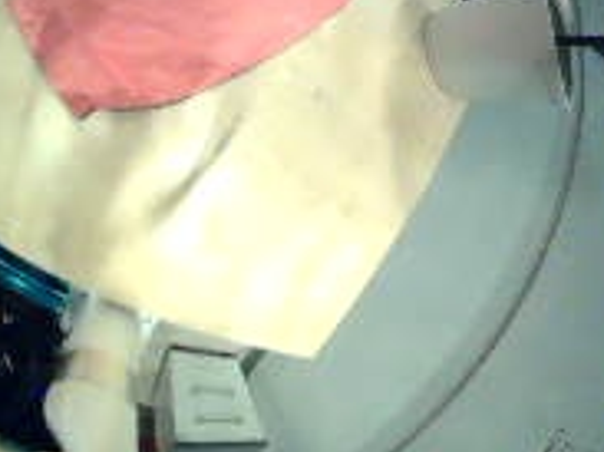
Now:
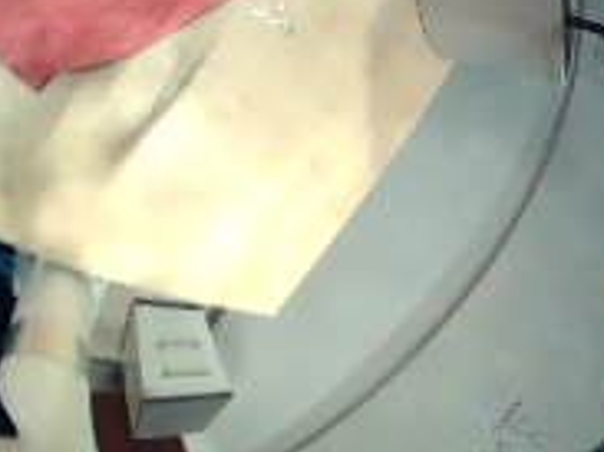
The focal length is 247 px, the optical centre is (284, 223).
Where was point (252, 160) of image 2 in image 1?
[290, 208]
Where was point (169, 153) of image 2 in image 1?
[217, 204]
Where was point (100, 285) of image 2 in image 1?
[149, 323]
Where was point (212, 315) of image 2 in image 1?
[247, 363]
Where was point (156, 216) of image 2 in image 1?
[204, 260]
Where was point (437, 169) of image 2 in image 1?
[465, 204]
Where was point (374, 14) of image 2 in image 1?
[388, 68]
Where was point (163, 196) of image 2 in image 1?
[211, 242]
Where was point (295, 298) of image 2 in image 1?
[331, 344]
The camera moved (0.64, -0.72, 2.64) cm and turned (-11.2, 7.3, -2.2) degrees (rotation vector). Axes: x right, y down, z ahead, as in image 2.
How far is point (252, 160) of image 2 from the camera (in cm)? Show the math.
In image 1: (290, 208)
Lens distortion: small
With the camera's turn undone = (290, 208) rotated by (11.2, -7.3, 2.2) degrees = (260, 158)
Shift in x = 260 − 252 = 8 px, too small to triangulate
Depth ≈ 28.0 cm
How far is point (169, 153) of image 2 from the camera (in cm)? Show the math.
In image 1: (217, 204)
Lens distortion: too large to triangulate
Depth ≈ 23.3 cm
